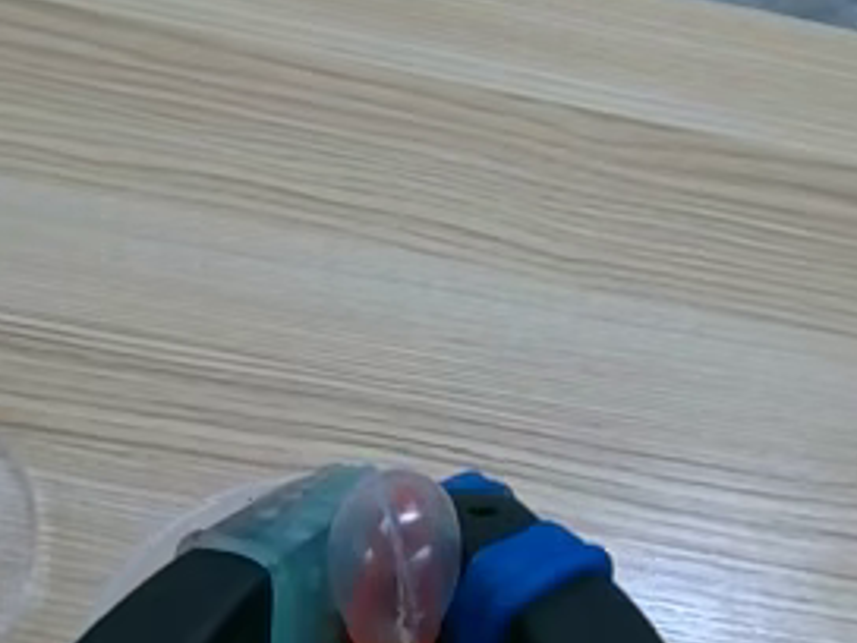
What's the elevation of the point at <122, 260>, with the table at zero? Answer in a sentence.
Relative to the table, the height of the point at <122, 260> is 0.0 cm.

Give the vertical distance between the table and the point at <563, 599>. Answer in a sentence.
Relative to the table, the height of the point at <563, 599> is 18.4 cm.

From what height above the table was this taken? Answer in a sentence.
The lens's height over the table is 27.0 cm.

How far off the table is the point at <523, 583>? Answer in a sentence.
Measured up from the table, the point at <523, 583> is at 18.1 cm.

